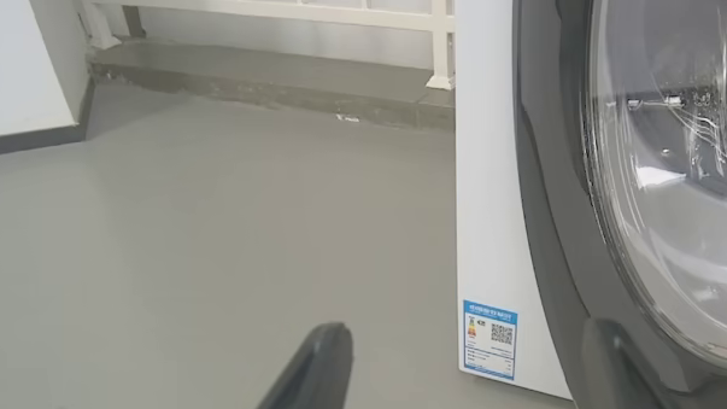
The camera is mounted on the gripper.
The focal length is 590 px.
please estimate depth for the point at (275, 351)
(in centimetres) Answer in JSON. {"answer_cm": 72.6}
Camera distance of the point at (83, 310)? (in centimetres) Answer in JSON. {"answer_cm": 80.2}
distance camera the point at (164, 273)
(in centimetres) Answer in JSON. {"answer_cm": 86.8}
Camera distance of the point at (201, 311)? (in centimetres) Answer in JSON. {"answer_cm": 79.4}
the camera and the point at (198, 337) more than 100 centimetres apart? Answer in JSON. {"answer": false}
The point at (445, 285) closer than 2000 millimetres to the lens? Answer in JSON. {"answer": true}
